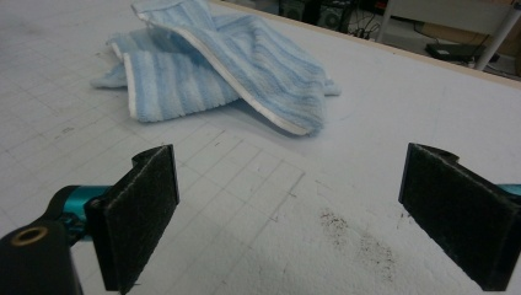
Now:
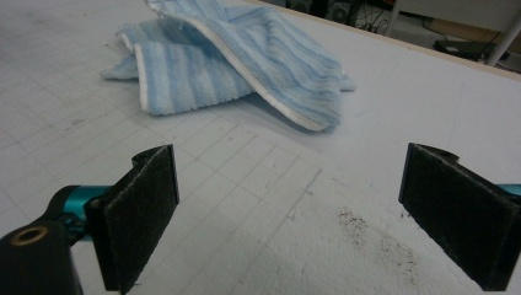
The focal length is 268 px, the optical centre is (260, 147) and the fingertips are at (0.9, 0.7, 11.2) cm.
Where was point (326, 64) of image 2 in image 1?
[310, 70]
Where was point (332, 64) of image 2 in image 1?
[316, 70]
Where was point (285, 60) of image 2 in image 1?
[270, 67]
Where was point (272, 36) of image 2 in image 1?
[257, 43]
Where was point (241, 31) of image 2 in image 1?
[227, 39]
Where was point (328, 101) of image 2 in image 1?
[311, 106]
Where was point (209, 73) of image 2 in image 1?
[196, 80]
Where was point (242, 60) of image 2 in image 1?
[228, 68]
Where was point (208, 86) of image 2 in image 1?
[195, 93]
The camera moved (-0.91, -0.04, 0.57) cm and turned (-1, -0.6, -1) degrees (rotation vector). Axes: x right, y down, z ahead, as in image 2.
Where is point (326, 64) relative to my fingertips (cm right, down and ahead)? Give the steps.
In image 1: (310, 70)
Lens distortion: small
Corrected for the turn = (310, 70) rotated by (1, 0.6, 1) degrees = (315, 66)
Disparity in x = 315 - 326 = -11 px
Pixels from centre = 315 - 260 = 55 px
Depth = (focal length * move right - pixels from centre * move ahead) / disparity = (268 * (-0.91) - 55 * 0.57) / (-11) = (-243.88 - 31.35) / (-11) = -275.23 / (-11) = 25.0 cm
Right of the camera = (x - centre x) * depth / focal length = (326 - 260) * 25.0 / 268 = 6.2 cm
Down from the camera = (y - centre y) * depth / focal length = (64 - 147) * 25.0 / 268 = -7.7 cm
Offset = (right, down, depth) - fingertips = (6.2, -7.7, 25.0) - (0.9, 0.7, 11.2) = (5.3, -8.4, 13.8) cm
Between the fingers? no
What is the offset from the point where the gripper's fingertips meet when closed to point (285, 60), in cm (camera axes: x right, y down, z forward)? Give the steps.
In image 1: (270, 67)
Lens distortion: small
Corrected for the turn = (270, 67) rotated by (1, 0.6, 1) degrees = (274, 62)
Disparity in x = 274 - 285 = -11 px
Pixels from centre = 274 - 260 = 14 px
Depth = (focal length * move right - pixels from centre * move ahead) / disparity = (268 * (-0.91) - 14 * 0.57) / (-11) = (-243.88 - 7.98) / (-11) = -251.86 / (-11) = 22.9 cm
Right of the camera = (x - centre x) * depth / focal length = (285 - 260) * 22.9 / 268 = 2.1 cm
Down from the camera = (y - centre y) * depth / focal length = (60 - 147) * 22.9 / 268 = -7.4 cm
Offset = (right, down, depth) - fingertips = (2.1, -7.4, 22.9) - (0.9, 0.7, 11.2) = (1.2, -8.1, 11.7) cm
Between the fingers? no
